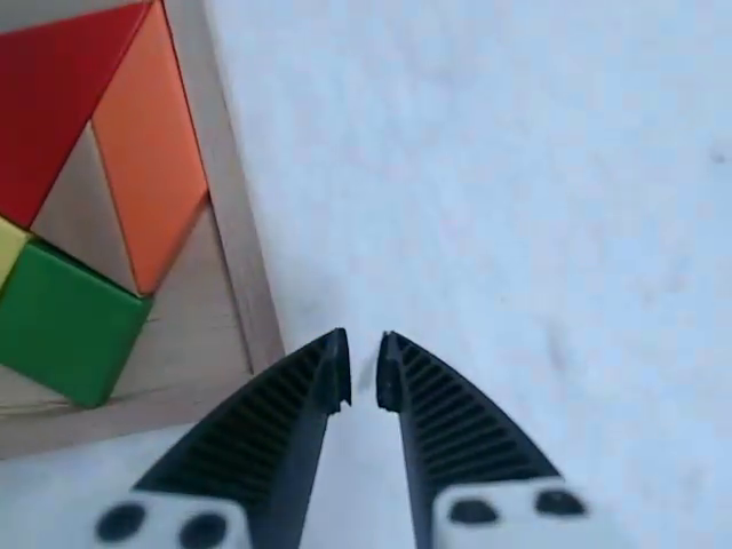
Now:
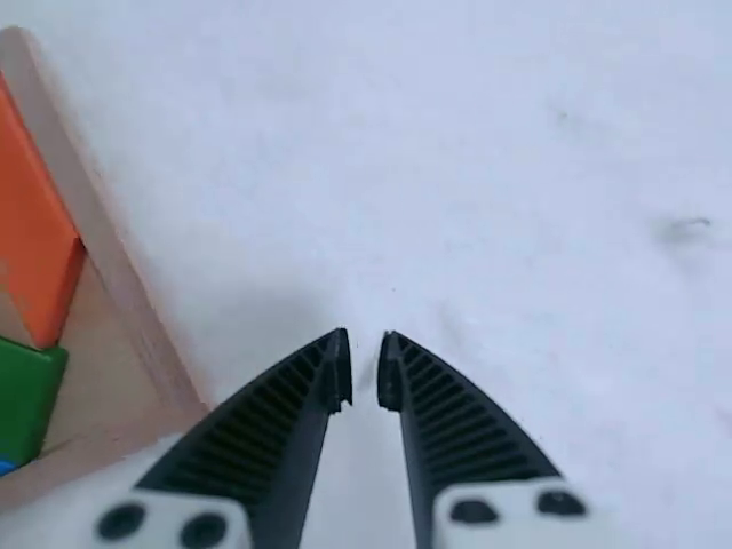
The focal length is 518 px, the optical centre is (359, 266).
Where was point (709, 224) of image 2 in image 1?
out of view
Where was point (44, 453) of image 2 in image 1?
[112, 400]
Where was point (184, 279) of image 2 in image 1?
[303, 252]
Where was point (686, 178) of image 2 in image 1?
out of view
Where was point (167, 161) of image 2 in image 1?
[316, 127]
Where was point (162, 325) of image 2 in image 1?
[269, 295]
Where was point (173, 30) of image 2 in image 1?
out of view
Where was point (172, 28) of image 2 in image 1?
out of view
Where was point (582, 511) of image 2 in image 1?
on the gripper
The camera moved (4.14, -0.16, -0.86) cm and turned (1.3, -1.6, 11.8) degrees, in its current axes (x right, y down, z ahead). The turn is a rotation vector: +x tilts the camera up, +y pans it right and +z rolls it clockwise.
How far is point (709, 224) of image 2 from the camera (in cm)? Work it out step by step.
In image 1: out of view, so can't triangulate
Depth ≈ 15.7 cm
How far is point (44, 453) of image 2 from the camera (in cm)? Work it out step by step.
In image 1: (112, 400)
Lens distortion: small
Corrected for the turn = (112, 400) rotated by (-1.3, 1.6, -11.8) degrees = (161, 457)
Disparity in x = 161 - 44 = 117 px
Pixels from centre = 161 - 359 = -198 px
Depth = (focal length × move right - pixels from centre × move ahead) / disparity = (518 × 4.14 - (-198) × (-0.86)) / 117 = (2144.52 - 170.28) / 117 = 1974.24 / 117 = 16.9 cm
